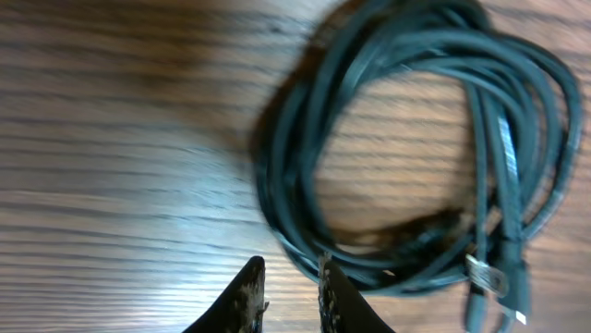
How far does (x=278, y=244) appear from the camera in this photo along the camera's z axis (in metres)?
0.130

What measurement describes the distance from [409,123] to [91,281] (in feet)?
0.454

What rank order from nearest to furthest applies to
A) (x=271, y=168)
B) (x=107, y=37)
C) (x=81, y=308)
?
(x=107, y=37) → (x=271, y=168) → (x=81, y=308)

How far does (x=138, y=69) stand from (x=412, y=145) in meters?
0.098

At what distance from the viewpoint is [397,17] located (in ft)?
0.272

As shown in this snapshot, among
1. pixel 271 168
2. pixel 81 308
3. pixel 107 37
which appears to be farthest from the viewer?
pixel 81 308

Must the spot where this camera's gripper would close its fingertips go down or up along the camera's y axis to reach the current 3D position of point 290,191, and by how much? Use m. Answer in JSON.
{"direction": "up", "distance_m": 0.026}

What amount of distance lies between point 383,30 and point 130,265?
0.123 m

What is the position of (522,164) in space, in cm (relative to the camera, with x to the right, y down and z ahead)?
(8.8, -0.1, 11.5)

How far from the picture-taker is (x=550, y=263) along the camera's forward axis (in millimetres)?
195

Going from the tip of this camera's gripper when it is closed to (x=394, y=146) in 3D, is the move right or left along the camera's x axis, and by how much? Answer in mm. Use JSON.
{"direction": "right", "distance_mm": 39}

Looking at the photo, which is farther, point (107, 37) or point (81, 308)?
point (81, 308)

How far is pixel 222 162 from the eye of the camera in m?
0.103

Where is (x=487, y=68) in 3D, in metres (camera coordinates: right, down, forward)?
(0.061, -0.032, 0.095)

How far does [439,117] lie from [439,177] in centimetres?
2.9

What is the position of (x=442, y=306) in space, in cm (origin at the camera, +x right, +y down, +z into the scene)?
(9.5, 9.0, 19.2)

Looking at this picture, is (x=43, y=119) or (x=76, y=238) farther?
(x=76, y=238)

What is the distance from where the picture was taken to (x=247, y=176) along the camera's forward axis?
10.8 centimetres

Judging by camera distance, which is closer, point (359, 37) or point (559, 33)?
point (359, 37)

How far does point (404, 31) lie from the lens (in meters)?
0.084

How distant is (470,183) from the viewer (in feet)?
0.447

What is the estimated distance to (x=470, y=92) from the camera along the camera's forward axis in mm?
108

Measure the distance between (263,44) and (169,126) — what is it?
3.8 centimetres

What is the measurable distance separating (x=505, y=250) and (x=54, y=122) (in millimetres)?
167

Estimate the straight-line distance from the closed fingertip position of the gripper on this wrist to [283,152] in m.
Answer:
0.039

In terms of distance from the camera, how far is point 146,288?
12.6cm

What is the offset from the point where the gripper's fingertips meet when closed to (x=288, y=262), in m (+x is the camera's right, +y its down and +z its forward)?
(-0.003, 0.009, 0.042)
